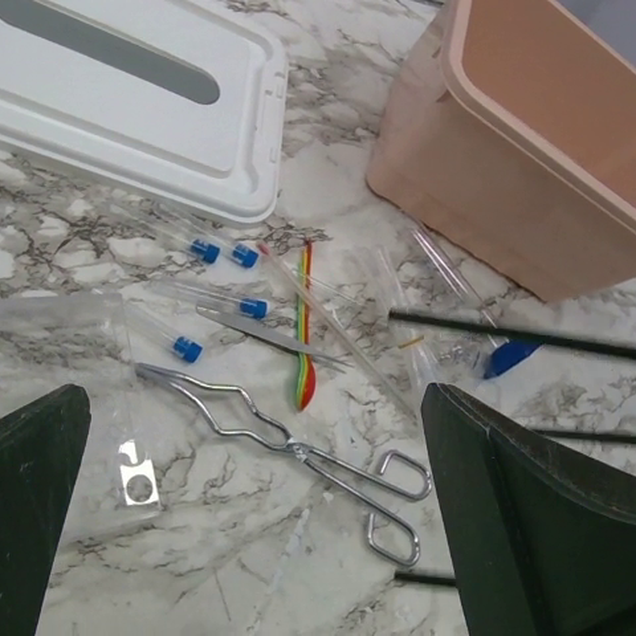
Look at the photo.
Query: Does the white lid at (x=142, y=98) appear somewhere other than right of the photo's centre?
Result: Yes
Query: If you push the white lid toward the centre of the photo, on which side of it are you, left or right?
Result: Left
